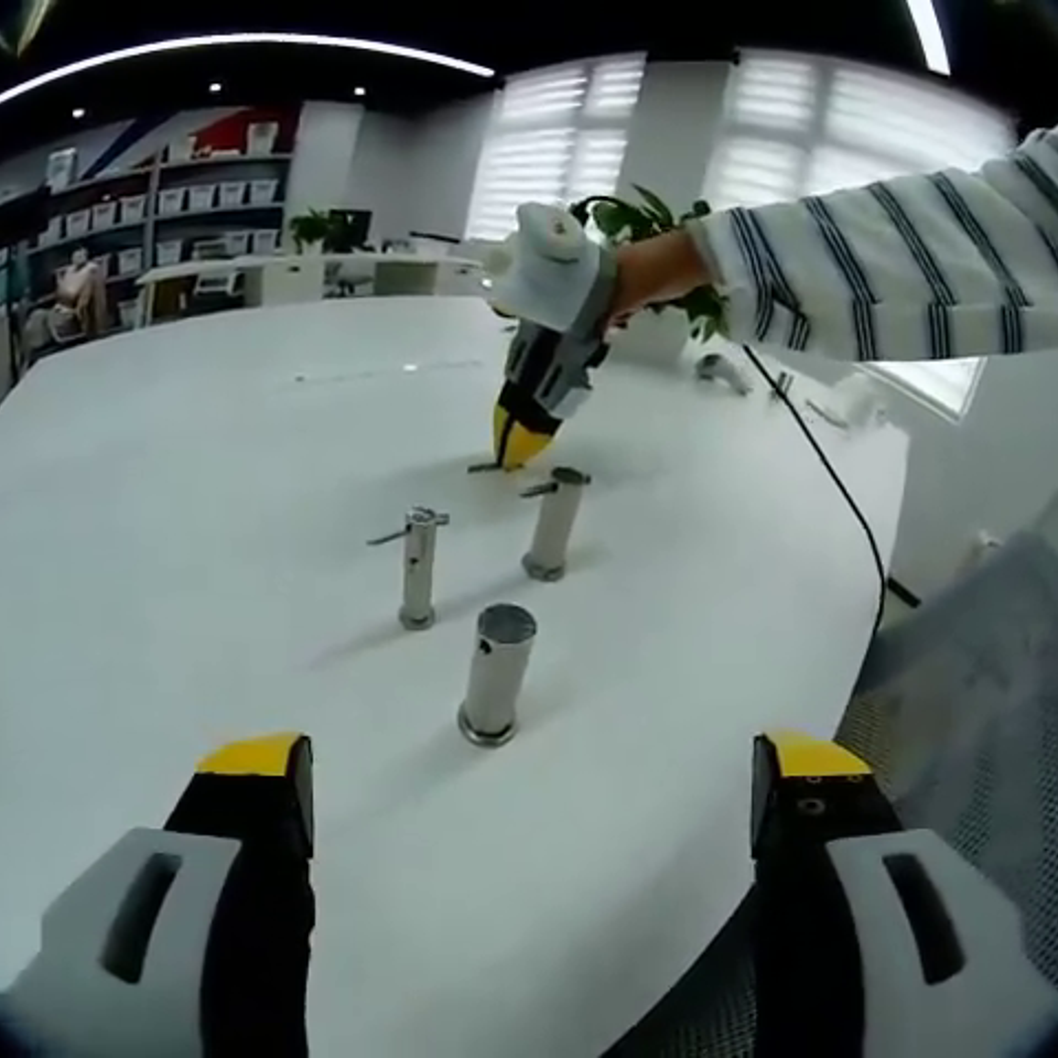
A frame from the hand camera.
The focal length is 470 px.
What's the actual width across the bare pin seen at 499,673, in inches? 0.8 inches
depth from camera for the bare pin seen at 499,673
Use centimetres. 15.6 centimetres
